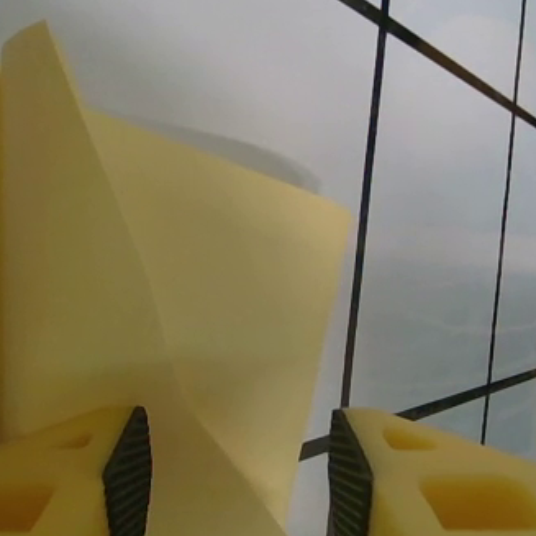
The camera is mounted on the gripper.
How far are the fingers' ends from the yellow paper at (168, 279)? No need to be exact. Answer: Roughly 0.03 metres.
